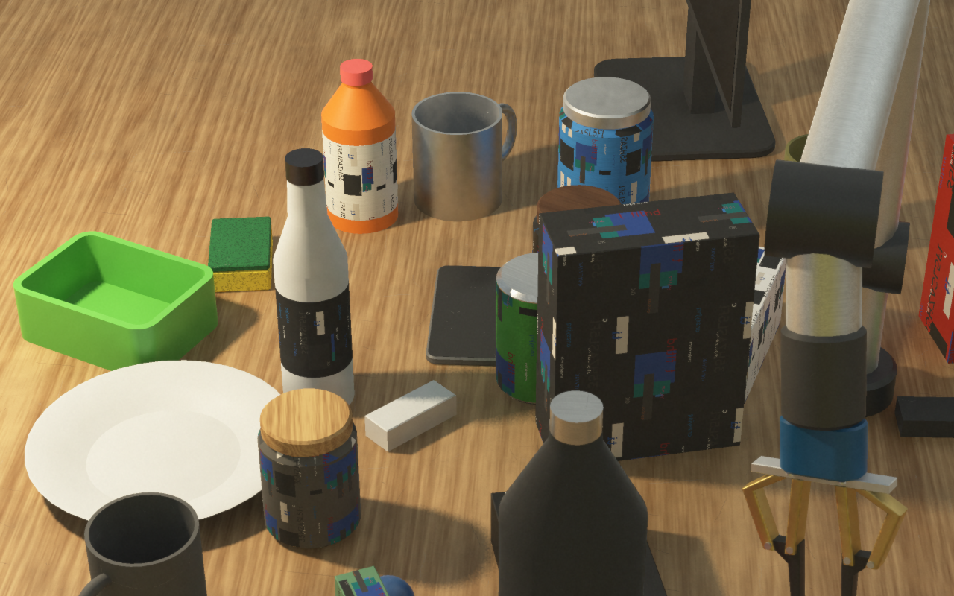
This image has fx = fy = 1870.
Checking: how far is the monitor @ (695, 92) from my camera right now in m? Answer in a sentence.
The picture puts the monitor @ (695, 92) at a depth of 1.97 metres.

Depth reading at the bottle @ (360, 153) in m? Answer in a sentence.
The estimated depth of the bottle @ (360, 153) from the camera is 1.76 metres.

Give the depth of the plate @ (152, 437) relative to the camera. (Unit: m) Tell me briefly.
From the lens, the plate @ (152, 437) is about 1.53 metres away.

